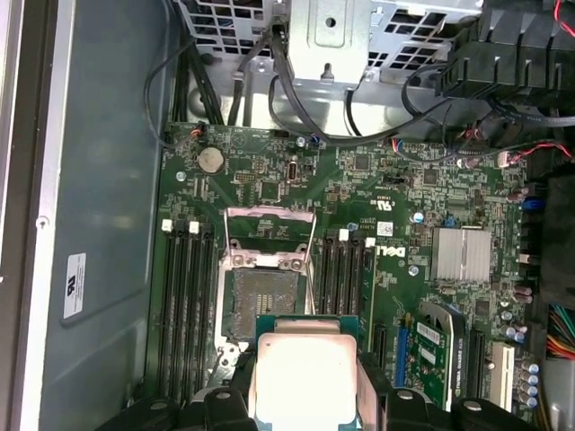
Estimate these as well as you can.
The silver heatsink — how wide is it in reality? Measure in cm. Approx. 4.7 centimetres
In the actual world, the silver heatsink @ 462,250 is how far from the green motherboard @ 380,204? Measure in cm. Approx. 7.5 centimetres
